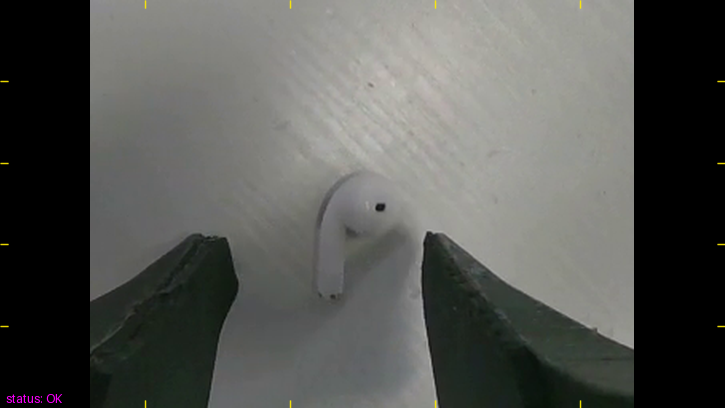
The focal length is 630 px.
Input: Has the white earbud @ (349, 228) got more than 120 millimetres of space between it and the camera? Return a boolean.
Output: true
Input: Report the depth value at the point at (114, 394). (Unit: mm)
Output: Roughly 78 millimetres from the viewpoint.
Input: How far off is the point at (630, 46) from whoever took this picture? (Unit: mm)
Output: 166 millimetres from the camera.
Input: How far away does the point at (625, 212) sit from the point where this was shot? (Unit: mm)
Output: Approximately 170 millimetres.
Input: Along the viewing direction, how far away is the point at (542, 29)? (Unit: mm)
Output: Looks like 160 millimetres.
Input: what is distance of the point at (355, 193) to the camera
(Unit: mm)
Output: Estimated at 153 millimetres.
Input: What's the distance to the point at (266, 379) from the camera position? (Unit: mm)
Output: Approximately 156 millimetres.
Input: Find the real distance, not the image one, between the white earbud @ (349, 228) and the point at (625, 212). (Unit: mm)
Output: Best guess: 74 millimetres.
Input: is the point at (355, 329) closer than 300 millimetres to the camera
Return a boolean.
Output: true
